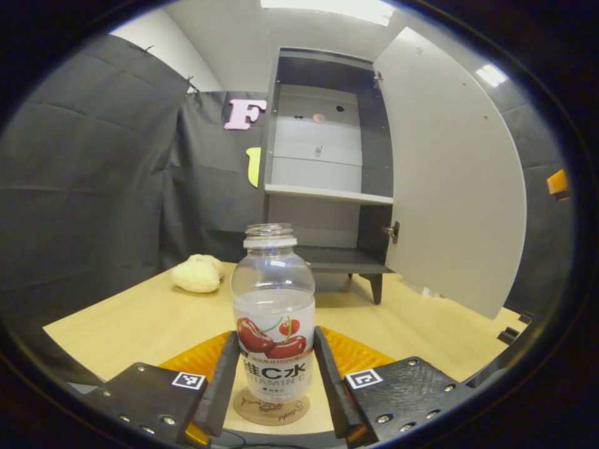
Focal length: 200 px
Checking: how far is the surface at (359, 244) from my camera right now?
Options: 122 centimetres | 72 centimetres
72 centimetres
Answer this for the image: the surface at (295, 376) closer to the camera than the surface at (319, 189)?
Options: No | Yes
Yes
Check which of the surface at (344, 246) and the surface at (248, 134) is farther from the camera.
Options: the surface at (248, 134) | the surface at (344, 246)
the surface at (248, 134)
What's the distance to the surface at (345, 106) from the camera position?
Options: 134 centimetres | 75 centimetres | 42 centimetres
75 centimetres
Give me the depth of the surface at (161, 301).
Options: 22 centimetres | 38 centimetres
38 centimetres
How far apart, point to point, are the surface at (359, 244) and the surface at (345, 106)?
Options: 36 centimetres | 134 centimetres | 69 centimetres
69 centimetres
